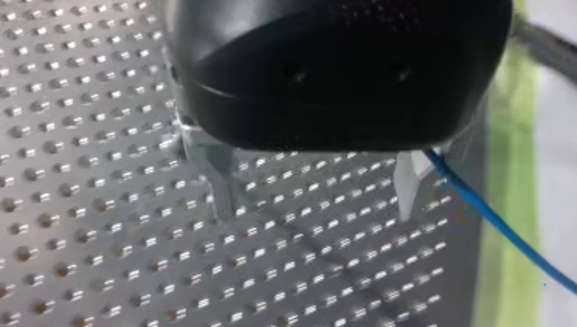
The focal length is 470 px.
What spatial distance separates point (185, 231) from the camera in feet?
0.882

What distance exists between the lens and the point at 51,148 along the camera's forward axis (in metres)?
0.266

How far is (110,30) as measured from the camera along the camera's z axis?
322 millimetres

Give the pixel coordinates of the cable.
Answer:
(509,237)

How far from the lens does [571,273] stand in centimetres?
36.0

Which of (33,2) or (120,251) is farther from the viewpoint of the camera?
(33,2)

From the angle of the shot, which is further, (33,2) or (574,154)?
(574,154)

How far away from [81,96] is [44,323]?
0.442ft

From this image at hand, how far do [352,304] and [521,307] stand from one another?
13.2 cm

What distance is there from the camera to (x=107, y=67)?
0.306 metres

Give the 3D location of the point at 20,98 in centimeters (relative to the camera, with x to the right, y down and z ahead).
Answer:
(-15.5, -3.8, 27.4)

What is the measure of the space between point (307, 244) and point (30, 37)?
215 millimetres

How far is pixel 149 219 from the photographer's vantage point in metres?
0.265

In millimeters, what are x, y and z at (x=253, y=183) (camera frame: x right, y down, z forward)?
(-22, 13, 300)

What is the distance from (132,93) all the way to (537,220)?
0.319 meters

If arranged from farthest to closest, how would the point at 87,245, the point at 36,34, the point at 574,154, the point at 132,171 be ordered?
the point at 574,154
the point at 36,34
the point at 132,171
the point at 87,245

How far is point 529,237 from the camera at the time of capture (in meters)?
0.363

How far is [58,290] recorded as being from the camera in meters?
0.231
